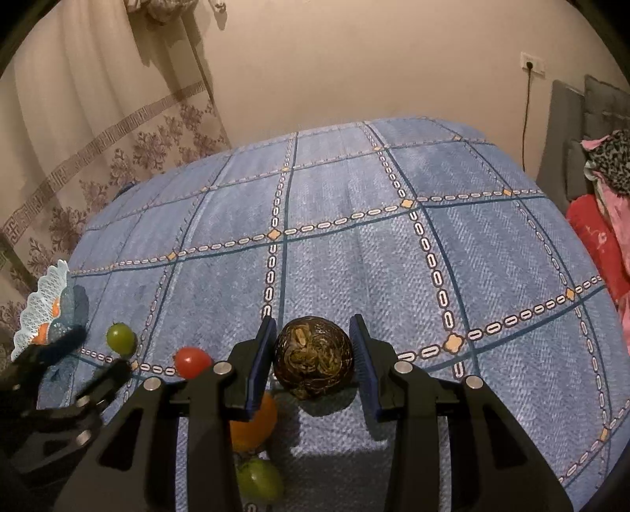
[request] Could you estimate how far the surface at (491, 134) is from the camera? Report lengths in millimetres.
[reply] 806 millimetres
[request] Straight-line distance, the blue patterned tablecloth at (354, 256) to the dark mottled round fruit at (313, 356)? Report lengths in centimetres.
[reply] 10.7 centimetres
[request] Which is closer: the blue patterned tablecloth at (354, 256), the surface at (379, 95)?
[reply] the blue patterned tablecloth at (354, 256)
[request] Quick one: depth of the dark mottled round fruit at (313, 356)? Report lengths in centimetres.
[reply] 9.7 centimetres
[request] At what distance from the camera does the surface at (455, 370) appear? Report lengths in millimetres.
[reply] 114 millimetres
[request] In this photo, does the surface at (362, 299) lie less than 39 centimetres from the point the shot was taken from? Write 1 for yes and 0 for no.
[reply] 1
